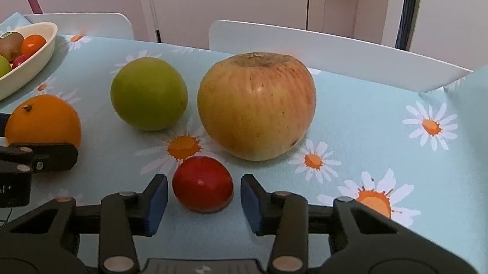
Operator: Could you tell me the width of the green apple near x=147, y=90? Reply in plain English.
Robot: Best guess: 5.5 centimetres.
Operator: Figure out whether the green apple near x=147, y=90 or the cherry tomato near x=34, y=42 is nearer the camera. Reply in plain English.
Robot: The green apple is the nearer one.
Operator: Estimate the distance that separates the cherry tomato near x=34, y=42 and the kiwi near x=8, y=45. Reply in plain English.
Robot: About 5.7 centimetres, straight-line.
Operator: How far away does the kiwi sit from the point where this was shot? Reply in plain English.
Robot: About 33.8 centimetres.
